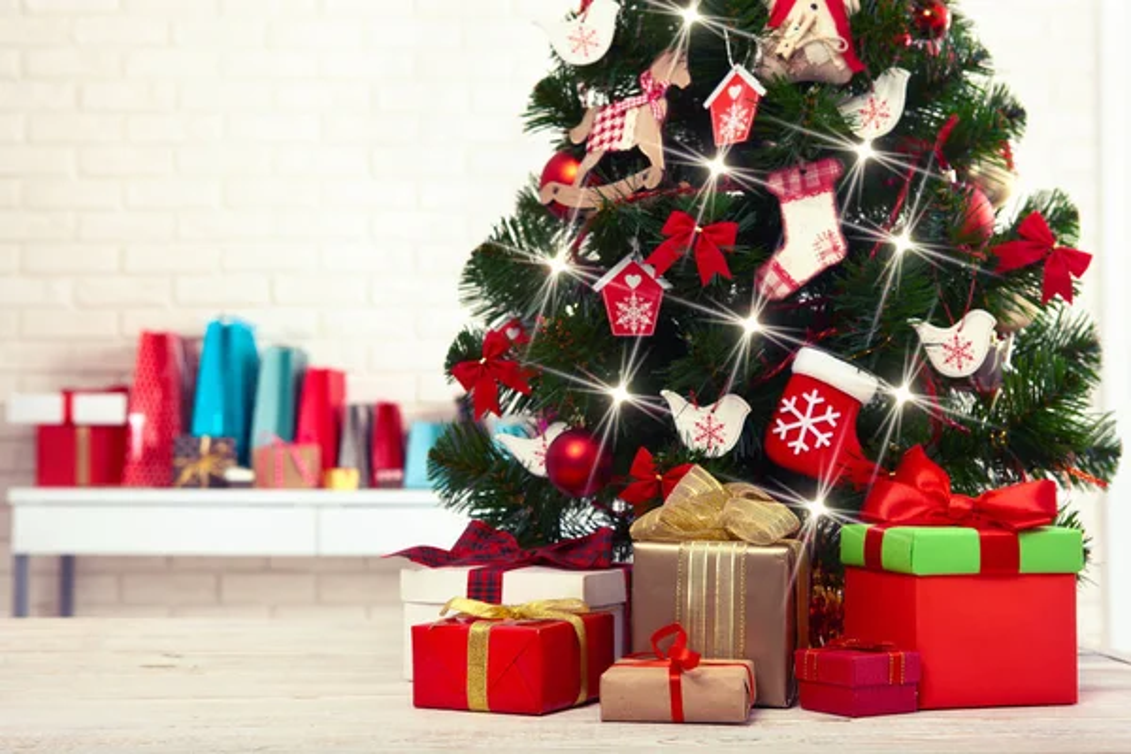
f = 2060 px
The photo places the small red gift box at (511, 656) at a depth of one hundred sixty-four centimetres.
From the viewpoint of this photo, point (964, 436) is one hundred ninety-two centimetres away.
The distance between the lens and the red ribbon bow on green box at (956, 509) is one hundred seventy centimetres.
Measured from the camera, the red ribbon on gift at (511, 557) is one hundred eighty-three centimetres away.
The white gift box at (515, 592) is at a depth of one hundred seventy-six centimetres.
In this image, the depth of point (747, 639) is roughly one hundred sixty-seven centimetres.
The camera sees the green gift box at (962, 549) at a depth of one hundred sixty-six centimetres.
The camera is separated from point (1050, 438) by one hundred ninety centimetres.
